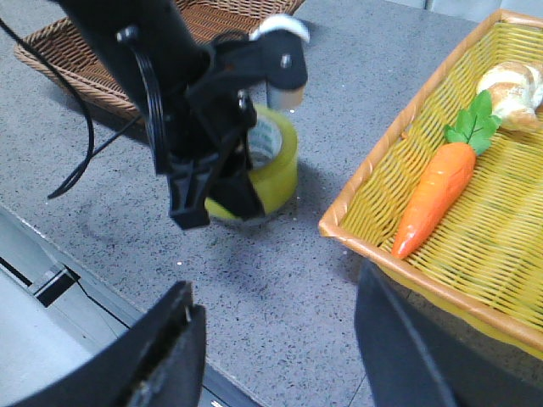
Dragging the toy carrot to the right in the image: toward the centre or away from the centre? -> away from the centre
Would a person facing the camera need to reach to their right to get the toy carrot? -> no
